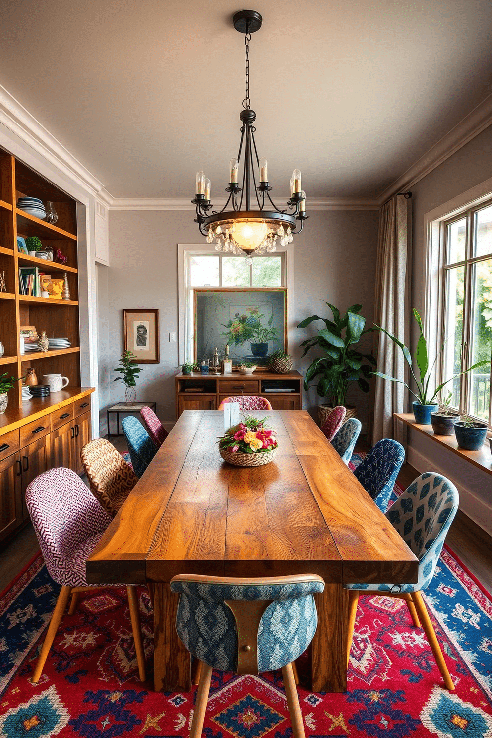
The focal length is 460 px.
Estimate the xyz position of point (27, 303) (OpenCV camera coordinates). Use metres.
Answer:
(-2.07, -0.62, 4.39)

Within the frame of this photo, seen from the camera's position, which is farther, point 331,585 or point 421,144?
point 421,144

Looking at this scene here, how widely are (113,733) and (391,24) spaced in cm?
324

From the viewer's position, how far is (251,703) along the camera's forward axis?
1700 millimetres

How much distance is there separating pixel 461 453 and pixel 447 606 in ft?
3.07

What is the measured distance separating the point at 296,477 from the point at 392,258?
3.33 metres

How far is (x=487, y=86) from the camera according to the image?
2.83 metres

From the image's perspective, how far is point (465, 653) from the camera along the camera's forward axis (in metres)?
1.95

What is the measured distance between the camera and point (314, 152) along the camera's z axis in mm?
4066

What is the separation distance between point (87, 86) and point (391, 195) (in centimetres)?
338

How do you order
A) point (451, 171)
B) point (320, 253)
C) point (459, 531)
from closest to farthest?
1. point (459, 531)
2. point (451, 171)
3. point (320, 253)

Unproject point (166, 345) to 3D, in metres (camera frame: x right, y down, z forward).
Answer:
(-0.98, -0.29, 5.72)

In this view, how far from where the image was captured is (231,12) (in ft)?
7.23

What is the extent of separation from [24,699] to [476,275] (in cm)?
375

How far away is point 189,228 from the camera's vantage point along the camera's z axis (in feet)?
18.4

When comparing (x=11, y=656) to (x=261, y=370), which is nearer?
(x=11, y=656)

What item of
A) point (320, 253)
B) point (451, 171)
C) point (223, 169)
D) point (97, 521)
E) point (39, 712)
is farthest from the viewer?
point (320, 253)

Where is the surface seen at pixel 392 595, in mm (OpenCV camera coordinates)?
(556, 863, 1762)

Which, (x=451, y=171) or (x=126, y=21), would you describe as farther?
(x=451, y=171)

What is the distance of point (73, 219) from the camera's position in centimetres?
456

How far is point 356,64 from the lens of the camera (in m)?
2.66

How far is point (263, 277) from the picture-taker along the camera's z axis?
5.74 meters

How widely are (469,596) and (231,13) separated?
123 inches
